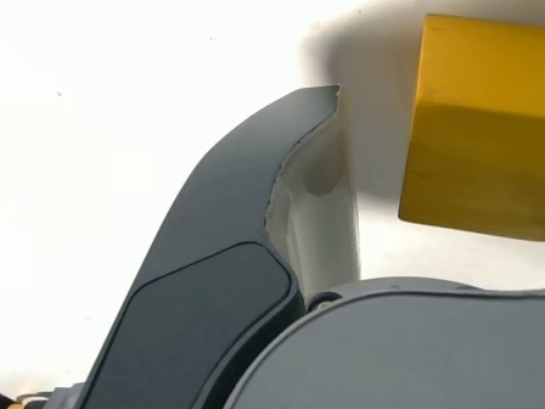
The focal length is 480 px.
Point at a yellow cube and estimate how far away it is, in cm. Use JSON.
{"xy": [505, 124], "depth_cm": 9.4}
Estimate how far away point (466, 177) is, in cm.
10.5
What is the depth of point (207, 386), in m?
0.06
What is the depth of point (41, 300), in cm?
30.8
